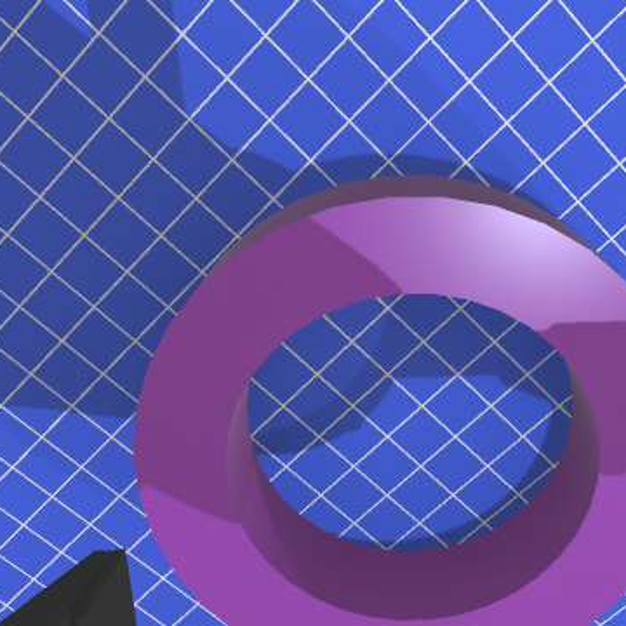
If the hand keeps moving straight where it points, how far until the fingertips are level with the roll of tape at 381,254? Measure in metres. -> 0.033 metres
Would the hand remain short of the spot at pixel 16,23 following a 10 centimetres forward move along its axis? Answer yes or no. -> No
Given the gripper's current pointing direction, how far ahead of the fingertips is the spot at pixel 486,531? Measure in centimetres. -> 6.0 centimetres
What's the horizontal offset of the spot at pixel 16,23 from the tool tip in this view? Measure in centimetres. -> 7.8 centimetres left
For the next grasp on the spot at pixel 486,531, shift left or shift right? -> Right
